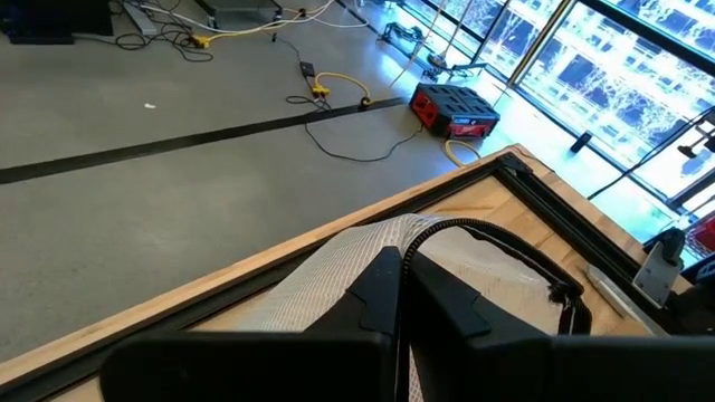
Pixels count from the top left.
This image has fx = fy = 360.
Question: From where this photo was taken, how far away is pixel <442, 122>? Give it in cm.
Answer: It's 216.8 cm away.

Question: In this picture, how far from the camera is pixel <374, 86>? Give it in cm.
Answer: Close to 237.3 cm.

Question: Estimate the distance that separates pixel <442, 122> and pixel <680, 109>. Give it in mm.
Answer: I get 1707 mm.

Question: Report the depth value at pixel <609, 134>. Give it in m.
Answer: About 2.769 m from the camera.

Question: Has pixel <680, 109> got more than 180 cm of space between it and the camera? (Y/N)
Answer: Y.

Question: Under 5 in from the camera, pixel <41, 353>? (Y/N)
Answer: N.

